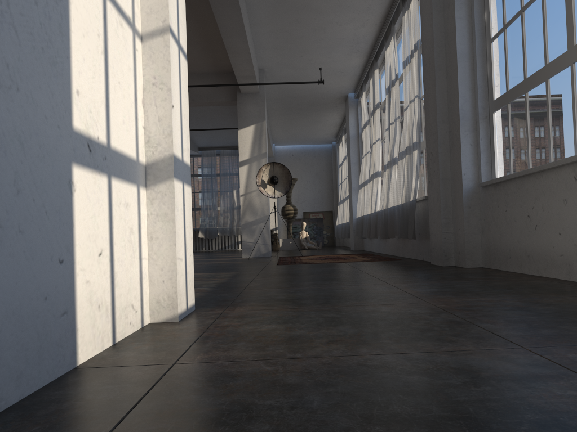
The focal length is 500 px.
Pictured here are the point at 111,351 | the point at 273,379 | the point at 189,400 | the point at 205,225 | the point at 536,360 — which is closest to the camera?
the point at 189,400

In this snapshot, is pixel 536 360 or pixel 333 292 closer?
pixel 536 360

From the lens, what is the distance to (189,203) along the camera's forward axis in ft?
8.88

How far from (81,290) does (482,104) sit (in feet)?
14.9

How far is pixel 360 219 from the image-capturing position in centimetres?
1182

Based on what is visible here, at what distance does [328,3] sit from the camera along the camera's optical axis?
766 centimetres

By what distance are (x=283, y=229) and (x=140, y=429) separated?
724 inches

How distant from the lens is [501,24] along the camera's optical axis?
4.77m

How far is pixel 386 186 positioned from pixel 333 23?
290cm

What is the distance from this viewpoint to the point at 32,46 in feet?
4.46

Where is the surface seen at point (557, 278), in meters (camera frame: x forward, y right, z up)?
(3.71, 1.84, -0.38)

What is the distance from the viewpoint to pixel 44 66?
1.42 m

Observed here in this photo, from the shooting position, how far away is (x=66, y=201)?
5.02ft

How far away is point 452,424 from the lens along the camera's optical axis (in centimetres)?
98

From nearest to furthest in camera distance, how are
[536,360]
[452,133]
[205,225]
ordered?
[536,360] → [452,133] → [205,225]

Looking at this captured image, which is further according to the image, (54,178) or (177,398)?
(54,178)

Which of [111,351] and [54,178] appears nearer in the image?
[54,178]

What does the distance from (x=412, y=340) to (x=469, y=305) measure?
2.97 feet

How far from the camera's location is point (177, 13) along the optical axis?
8.51ft

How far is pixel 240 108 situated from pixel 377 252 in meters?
4.19

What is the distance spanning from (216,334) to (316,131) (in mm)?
15375

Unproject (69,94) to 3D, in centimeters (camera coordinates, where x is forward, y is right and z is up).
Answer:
(158, -76, 42)

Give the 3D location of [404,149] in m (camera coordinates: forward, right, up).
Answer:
(7.42, 1.41, 1.16)
